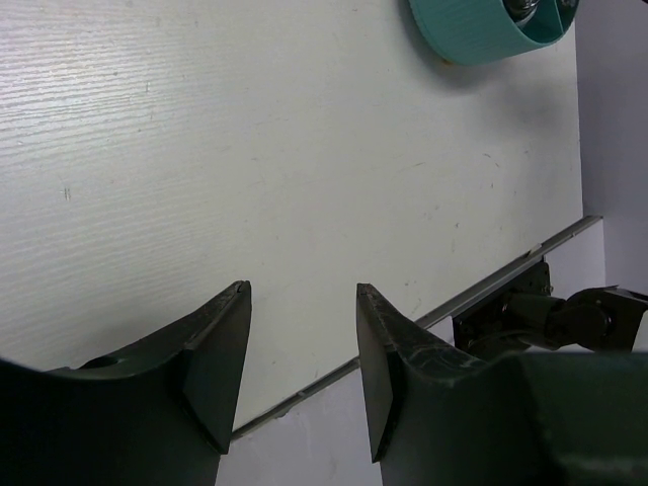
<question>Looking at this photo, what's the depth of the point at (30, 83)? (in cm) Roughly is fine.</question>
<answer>The point at (30, 83) lies at roughly 22 cm from the camera.</answer>
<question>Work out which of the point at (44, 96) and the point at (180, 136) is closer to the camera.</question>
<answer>In the comparison between the point at (44, 96) and the point at (180, 136), the closer to the camera is the point at (44, 96).</answer>
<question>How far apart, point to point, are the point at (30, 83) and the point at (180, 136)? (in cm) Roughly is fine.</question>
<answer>The real-world distance between the point at (30, 83) and the point at (180, 136) is approximately 8 cm.</answer>
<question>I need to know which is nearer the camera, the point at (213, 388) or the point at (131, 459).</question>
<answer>Weighing the point at (213, 388) against the point at (131, 459) for camera distance, the nearer is the point at (131, 459).</answer>
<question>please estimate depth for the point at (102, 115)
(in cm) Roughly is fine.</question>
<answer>The camera sees the point at (102, 115) at a depth of 24 cm.</answer>
